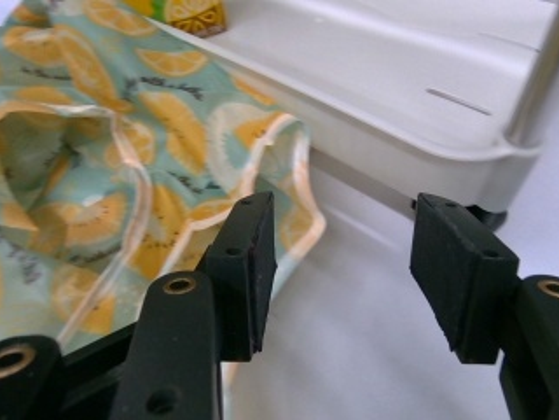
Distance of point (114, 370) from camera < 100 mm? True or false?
True
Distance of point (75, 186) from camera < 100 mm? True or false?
False
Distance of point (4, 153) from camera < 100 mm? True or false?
False
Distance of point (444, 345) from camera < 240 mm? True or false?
True
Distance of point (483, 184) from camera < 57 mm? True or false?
False
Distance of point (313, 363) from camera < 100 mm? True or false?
False
